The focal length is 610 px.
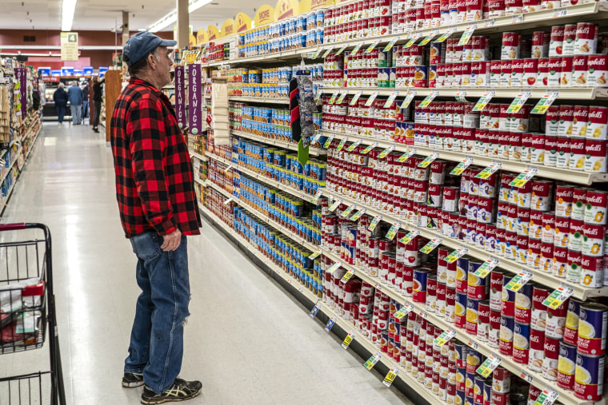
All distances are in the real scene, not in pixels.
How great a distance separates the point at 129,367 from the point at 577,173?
2.62 m

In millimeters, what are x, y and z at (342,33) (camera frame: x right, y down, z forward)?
(250, -1089, 3947)

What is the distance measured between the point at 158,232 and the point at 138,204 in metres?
0.21

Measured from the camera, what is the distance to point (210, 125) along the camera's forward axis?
24.0 ft

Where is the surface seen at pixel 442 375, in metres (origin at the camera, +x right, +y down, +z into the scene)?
(0.70, 0.88, 3.10)

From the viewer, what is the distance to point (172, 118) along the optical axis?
315 cm

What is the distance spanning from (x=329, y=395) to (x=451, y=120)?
5.49ft

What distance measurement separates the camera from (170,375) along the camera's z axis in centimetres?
333

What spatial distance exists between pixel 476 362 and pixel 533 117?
1147 millimetres

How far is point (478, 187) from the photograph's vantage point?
2736mm

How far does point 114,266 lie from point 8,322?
388cm

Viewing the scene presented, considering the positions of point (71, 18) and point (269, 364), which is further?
point (71, 18)

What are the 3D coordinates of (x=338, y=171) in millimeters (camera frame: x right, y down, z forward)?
(236, -211, 4145)

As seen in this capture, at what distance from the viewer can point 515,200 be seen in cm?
251

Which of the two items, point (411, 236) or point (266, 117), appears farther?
point (266, 117)

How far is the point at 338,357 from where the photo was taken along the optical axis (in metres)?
3.98

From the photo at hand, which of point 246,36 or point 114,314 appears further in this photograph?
point 246,36

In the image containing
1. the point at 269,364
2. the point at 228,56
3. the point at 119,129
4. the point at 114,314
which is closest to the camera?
the point at 119,129

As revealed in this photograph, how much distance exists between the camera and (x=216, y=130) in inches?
270

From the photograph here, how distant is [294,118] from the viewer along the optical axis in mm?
4383

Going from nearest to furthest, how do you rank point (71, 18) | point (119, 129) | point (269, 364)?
point (119, 129)
point (269, 364)
point (71, 18)

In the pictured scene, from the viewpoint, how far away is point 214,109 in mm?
6809

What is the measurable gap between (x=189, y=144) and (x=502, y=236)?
288 inches
